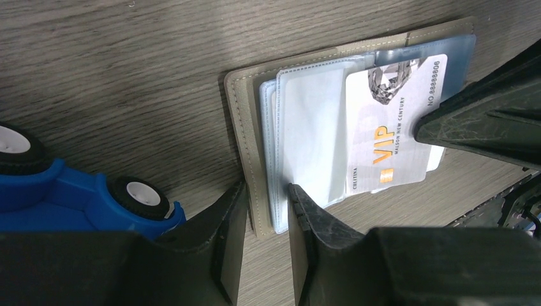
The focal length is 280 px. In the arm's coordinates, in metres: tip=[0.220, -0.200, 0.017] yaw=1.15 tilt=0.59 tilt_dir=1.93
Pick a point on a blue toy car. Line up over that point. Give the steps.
Blue toy car: pixel (55, 197)
Where the gripper would land: (261, 183)
Offset right in the image ≈ -0.085 m
Offset up in the image ≈ 0.028 m, ignoring height (the point only appears below the landing spot because of the viewpoint)
Image right, in the arm's axes = (cos(yaw), sin(yaw)) = (cos(1.15), sin(1.15)) = (0.408, 0.913)
Image up, in the arm's axes = (-sin(yaw), cos(yaw)) = (-0.913, 0.408)
Move = offset right · image right + offset up · image up = -0.085 · (0.408, 0.913) + 0.028 · (-0.913, 0.408) = (-0.060, -0.066) m
New position = tip + move = (0.220, -0.200) + (-0.060, -0.066) = (0.160, -0.266) m
Distance to move = √((-0.060)² + (-0.066)²) = 0.089 m
Lined up already (within 0.02 m)? 0.089 ≥ 0.02, so no
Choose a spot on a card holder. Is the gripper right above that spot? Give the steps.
Card holder: pixel (243, 81)
Where the gripper would land: (261, 183)
Offset right in the image ≈ -0.008 m
Offset up in the image ≈ 0.057 m
Image right, in the arm's axes = (cos(yaw), sin(yaw)) = (cos(1.15), sin(1.15)) = (0.408, 0.913)
Image up, in the arm's axes = (-sin(yaw), cos(yaw)) = (-0.913, 0.408)
Move = offset right · image right + offset up · image up = -0.008 · (0.408, 0.913) + 0.057 · (-0.913, 0.408) = (-0.055, 0.016) m
New position = tip + move = (0.220, -0.200) + (-0.055, 0.016) = (0.165, -0.184) m
Distance to move = √((-0.055)² + 0.016²) = 0.057 m
Lined up (within 0.02 m)? 0.057 ≥ 0.02, so no
